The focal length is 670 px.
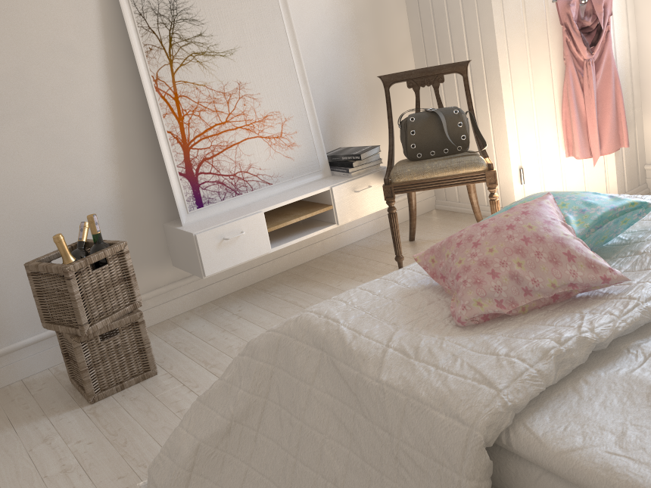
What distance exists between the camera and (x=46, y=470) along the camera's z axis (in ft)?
7.01

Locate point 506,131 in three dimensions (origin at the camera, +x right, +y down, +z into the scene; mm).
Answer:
(951, -593, 3503)

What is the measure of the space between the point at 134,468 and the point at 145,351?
60 centimetres

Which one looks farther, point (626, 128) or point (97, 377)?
point (626, 128)

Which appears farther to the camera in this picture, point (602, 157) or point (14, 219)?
point (602, 157)

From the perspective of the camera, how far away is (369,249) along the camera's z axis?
11.8 ft

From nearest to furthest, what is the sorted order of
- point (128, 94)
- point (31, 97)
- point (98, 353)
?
point (98, 353) < point (31, 97) < point (128, 94)

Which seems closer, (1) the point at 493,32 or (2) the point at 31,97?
(2) the point at 31,97

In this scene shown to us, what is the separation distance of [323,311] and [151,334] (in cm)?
162

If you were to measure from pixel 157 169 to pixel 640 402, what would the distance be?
237 cm

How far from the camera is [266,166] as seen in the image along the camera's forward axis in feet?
10.5

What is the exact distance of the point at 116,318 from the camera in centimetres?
251

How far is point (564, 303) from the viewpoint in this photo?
4.79ft

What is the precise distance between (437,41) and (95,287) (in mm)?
2313

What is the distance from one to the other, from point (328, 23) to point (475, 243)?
228cm

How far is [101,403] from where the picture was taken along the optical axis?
2489 millimetres

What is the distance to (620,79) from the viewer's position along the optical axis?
134 inches

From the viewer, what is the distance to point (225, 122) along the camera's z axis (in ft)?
10.1

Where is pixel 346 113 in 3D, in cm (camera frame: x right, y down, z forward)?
(11, -72, 362)

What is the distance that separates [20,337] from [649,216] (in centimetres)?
240

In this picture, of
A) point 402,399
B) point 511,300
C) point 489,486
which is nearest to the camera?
point 489,486

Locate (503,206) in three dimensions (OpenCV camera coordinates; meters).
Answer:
(0.97, -0.21, 3.70)

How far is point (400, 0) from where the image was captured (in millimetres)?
3731
